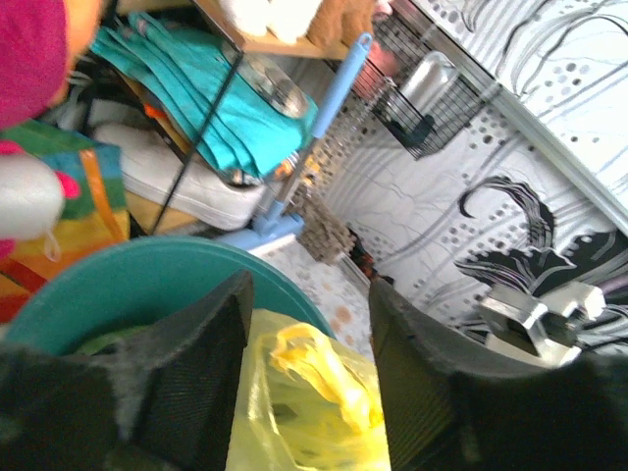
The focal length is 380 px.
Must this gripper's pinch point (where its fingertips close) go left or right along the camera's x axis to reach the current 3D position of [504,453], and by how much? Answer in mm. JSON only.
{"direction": "right", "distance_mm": 28}

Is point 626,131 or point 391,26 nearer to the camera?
point 626,131

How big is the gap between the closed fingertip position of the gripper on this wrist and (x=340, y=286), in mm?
684

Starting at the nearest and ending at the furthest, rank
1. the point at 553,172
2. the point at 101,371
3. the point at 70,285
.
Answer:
the point at 101,371 → the point at 70,285 → the point at 553,172

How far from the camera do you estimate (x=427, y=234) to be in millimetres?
862

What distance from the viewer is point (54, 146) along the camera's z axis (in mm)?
525

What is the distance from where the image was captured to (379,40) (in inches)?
30.08

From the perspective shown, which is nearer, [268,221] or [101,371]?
[101,371]

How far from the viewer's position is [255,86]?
21.89 inches

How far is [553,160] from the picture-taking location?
66.7cm

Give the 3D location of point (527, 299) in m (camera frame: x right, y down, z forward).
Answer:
(0.154, 0.042, 0.272)

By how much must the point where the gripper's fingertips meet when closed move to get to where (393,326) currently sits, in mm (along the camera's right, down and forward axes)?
(24, 7, -46)

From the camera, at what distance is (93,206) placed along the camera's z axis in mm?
555

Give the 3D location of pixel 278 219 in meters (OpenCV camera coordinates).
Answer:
(-0.068, -0.044, 0.738)

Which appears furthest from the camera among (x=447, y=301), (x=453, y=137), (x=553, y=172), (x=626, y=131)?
(x=447, y=301)

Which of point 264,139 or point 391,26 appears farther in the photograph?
point 391,26

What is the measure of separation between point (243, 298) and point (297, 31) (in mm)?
413

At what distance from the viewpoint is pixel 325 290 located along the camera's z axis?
0.793 m

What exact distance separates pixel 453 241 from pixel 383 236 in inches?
6.65

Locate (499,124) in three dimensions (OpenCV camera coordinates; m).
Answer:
(0.350, -0.221, 0.710)

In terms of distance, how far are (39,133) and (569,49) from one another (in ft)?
2.682

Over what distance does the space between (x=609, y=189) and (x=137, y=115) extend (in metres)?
0.835

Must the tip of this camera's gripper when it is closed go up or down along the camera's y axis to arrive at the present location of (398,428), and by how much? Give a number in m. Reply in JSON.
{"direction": "down", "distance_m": 0.032}

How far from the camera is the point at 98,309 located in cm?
31.8

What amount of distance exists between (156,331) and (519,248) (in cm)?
80.3

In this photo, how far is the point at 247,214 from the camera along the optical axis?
2.232 feet

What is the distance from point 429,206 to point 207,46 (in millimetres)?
543
